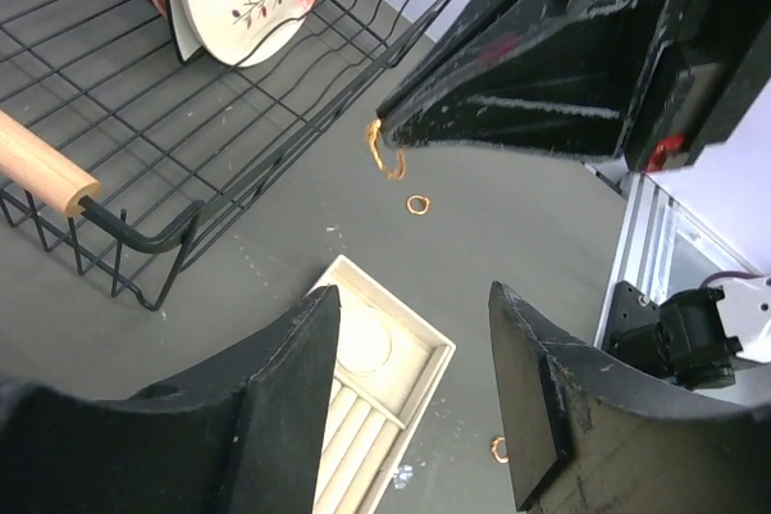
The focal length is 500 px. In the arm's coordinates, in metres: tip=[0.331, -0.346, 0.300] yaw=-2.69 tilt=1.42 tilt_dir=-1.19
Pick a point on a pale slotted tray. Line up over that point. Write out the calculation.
Pale slotted tray: at (378, 408)
Where the gripper would land: (252, 432)
Error right in the image ≈ 0.091 m
Error up in the image ≈ 0.023 m
Image right, in the arm's axes = (cos(yaw), sin(yaw)) = (cos(-2.69), sin(-2.69)) = (-0.900, -0.436)
Image up, in the arm's axes = (-sin(yaw), cos(yaw)) = (0.436, -0.900)
Move = error right × image right + error up × image up = 0.091 × (-0.900, -0.436) + 0.023 × (0.436, -0.900) = (-0.072, -0.060) m
New position = tip + move = (0.331, -0.346) + (-0.072, -0.060) = (0.259, -0.406) m
Distance to move = √((-0.072)² + (-0.060)²) = 0.094 m
Lined up before moving (within 0.02 m)? 0.094 ≥ 0.02, so no
